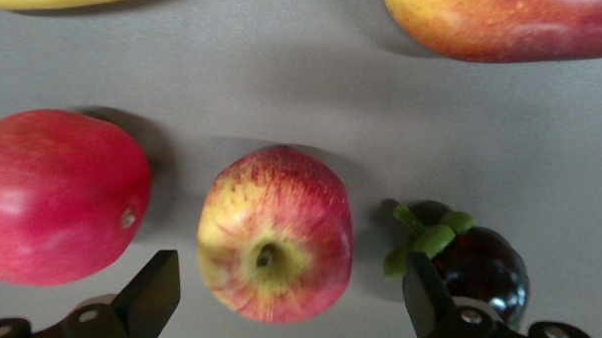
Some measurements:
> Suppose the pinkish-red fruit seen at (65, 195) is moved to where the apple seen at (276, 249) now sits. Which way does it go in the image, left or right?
right
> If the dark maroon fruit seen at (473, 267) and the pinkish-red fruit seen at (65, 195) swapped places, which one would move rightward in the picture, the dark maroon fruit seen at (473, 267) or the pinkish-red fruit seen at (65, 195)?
the pinkish-red fruit
